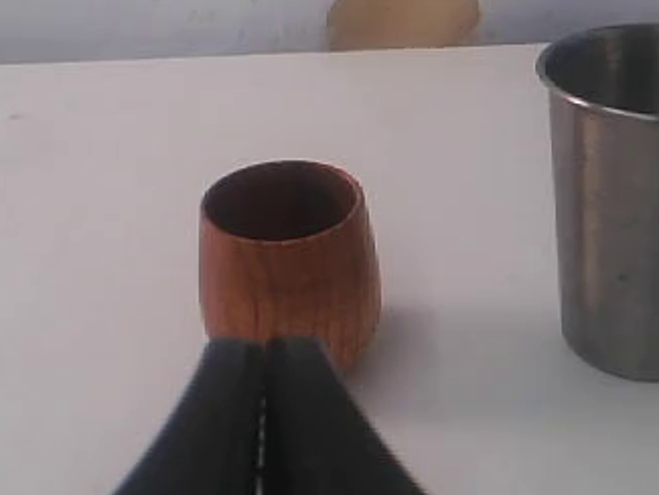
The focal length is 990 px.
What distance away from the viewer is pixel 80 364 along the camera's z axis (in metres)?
0.445

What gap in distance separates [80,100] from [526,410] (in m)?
0.430

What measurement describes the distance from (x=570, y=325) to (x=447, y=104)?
26.9 centimetres

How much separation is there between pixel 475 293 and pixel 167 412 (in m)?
0.154

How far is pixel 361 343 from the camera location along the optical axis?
41.8 centimetres

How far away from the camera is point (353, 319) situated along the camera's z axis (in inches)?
16.03

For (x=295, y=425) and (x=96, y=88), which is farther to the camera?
(x=96, y=88)

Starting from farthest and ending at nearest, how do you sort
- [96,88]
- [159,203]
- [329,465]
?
[96,88], [159,203], [329,465]

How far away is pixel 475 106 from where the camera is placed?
0.662 metres

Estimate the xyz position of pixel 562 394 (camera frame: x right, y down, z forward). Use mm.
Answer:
(91, 56, 413)

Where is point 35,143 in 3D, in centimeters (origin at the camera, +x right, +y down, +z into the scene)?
(-19.6, -6.9, 64.9)

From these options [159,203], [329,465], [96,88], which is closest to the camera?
[329,465]

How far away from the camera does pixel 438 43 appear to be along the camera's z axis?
0.781 meters

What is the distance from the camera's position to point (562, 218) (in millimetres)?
404

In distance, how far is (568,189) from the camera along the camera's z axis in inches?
15.39

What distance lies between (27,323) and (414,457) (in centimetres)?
19.9

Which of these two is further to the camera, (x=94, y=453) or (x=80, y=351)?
(x=80, y=351)

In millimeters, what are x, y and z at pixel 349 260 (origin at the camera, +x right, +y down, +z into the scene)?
(8, 5, 400)

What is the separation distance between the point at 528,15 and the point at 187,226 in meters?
0.359

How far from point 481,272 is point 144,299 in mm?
162

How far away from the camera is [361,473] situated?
0.088m

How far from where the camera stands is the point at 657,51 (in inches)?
16.75

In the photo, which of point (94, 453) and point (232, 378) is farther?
point (94, 453)
